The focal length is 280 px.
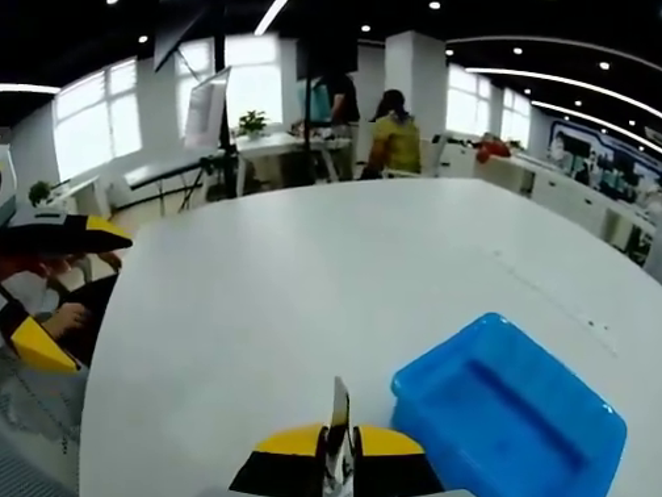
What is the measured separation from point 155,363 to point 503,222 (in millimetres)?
681

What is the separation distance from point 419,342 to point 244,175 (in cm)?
192.9

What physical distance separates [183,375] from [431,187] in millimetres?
779

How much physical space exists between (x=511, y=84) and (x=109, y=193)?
8.015 m

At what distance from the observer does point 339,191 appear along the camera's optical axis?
69.6cm

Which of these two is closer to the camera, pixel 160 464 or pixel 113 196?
pixel 160 464

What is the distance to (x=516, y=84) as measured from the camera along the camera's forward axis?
170.16 inches

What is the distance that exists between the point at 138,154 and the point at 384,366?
179.49 inches

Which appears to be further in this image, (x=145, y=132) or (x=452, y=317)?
(x=145, y=132)

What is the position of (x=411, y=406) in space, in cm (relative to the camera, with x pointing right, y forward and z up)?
(4.6, 13.3, -8.8)

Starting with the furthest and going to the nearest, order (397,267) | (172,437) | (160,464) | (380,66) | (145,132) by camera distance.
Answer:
(380,66) > (145,132) > (397,267) > (172,437) > (160,464)

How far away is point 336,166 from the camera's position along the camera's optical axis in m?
2.324

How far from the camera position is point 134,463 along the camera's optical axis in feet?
0.388

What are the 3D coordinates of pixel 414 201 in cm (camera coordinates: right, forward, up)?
(19.6, 63.2, 11.4)

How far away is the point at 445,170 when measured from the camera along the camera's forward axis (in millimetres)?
3142

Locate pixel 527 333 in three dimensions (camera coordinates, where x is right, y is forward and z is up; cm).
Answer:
(22.2, 24.4, -8.7)

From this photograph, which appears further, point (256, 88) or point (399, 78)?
point (256, 88)

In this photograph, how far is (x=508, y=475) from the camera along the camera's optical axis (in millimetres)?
113

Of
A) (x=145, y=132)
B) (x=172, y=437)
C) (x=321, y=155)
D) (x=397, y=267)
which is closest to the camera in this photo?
(x=172, y=437)

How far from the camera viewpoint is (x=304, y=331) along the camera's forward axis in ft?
0.840

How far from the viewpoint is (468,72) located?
4.243 metres

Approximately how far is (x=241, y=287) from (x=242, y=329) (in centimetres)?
7.7

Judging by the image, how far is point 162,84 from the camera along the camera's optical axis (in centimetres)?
302.4
